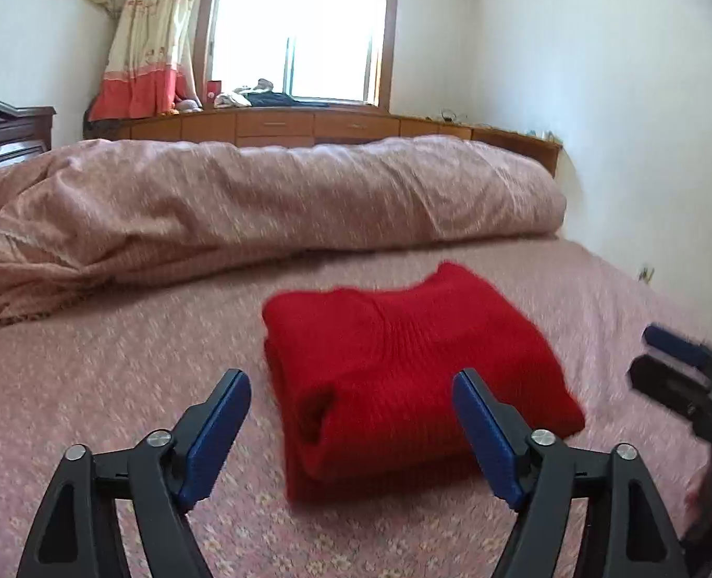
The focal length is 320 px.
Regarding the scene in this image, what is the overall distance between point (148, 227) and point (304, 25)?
260.0 cm

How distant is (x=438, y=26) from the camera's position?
6.627 feet

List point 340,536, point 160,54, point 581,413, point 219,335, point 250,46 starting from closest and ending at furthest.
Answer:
point 340,536
point 581,413
point 219,335
point 160,54
point 250,46

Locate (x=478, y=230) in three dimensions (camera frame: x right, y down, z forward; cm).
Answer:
(25.1, -11.9, 61.6)

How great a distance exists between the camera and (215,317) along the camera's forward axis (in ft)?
1.18

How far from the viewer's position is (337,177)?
462 millimetres

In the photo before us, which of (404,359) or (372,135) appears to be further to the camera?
(372,135)

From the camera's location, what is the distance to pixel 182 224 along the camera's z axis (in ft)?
1.22

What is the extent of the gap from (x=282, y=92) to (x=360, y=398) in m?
2.47

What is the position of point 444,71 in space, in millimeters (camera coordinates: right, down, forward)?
(771, -1884, 2236)

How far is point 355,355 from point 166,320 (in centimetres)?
26.9

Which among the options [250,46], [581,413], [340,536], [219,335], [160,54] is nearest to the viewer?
[340,536]

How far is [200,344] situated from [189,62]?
2443 mm

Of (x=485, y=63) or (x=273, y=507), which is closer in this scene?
(x=273, y=507)

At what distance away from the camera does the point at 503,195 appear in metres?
0.64

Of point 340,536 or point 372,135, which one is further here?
point 372,135

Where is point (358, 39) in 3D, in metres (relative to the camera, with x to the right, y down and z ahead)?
(0.030, -2.076, 2.076)

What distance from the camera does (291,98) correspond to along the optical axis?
6.549ft

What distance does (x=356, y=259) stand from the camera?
0.53 m

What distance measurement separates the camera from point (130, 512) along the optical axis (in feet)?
0.45

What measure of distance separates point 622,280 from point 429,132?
76.46 inches

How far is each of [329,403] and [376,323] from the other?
0.273 ft

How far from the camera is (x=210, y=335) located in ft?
1.08
